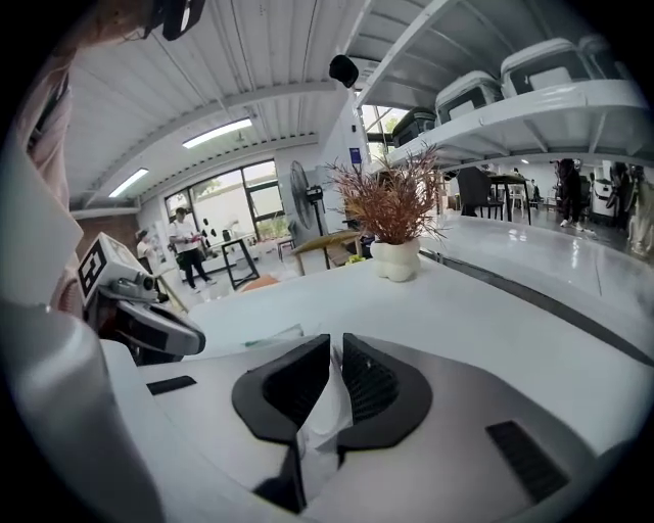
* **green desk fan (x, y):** not in view
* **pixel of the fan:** (305, 197)
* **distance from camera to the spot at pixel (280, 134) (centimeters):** 294
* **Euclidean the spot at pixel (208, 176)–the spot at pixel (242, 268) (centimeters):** 278
